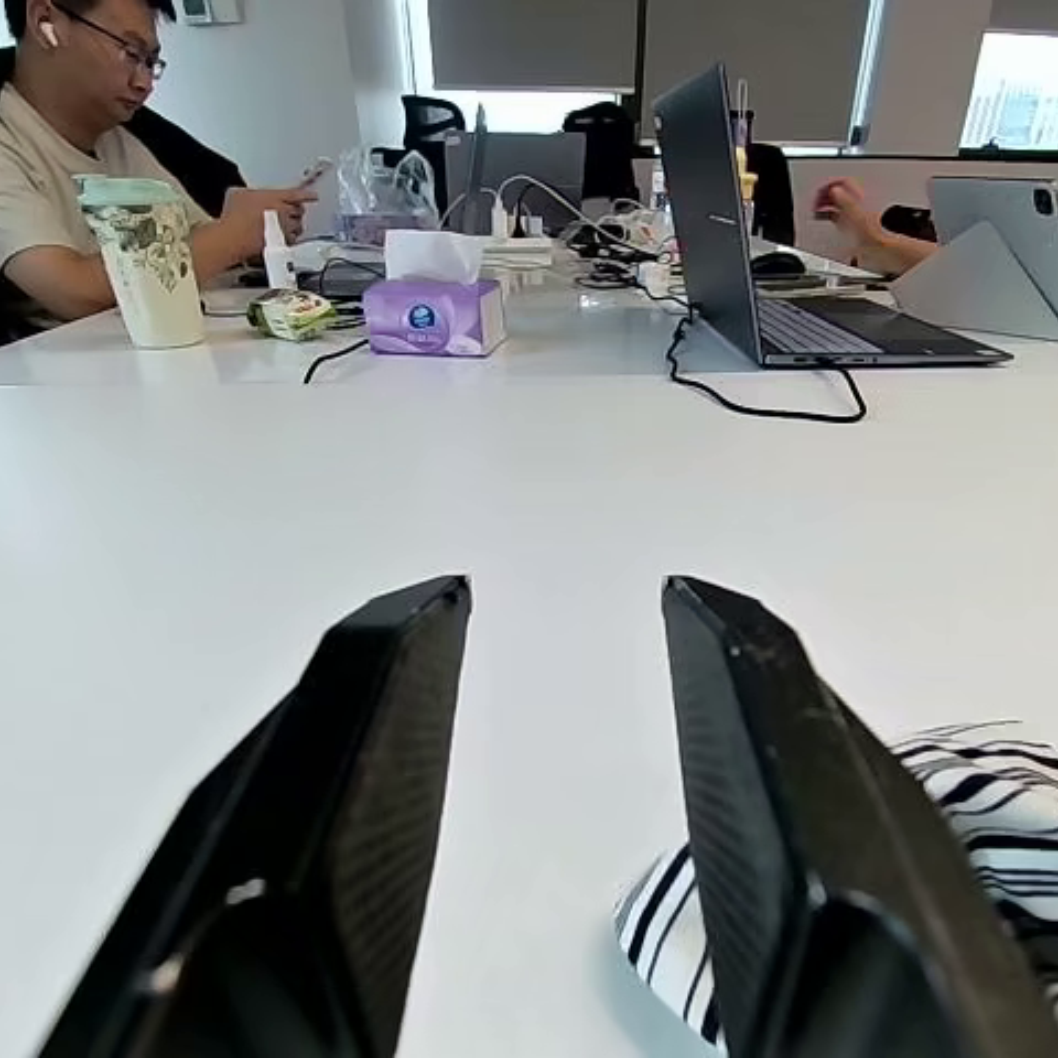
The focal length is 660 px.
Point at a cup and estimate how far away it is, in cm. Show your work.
Position in the image: (153, 261)
Opposite edges: (109, 270), (187, 240)
Apparent size = √((187 − 109)² + (270 − 240)²) = 84 px
True size ≈ 7.6 cm
Depth = focal length × true size / apparent size = 660 × 7.6 / 84 = 59.7 cm
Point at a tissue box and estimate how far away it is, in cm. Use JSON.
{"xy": [439, 309], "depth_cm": 65.5}
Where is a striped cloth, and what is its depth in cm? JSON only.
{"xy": [1026, 880], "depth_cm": 13.0}
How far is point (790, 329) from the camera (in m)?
0.766
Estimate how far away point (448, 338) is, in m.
0.667
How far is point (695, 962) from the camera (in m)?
0.147
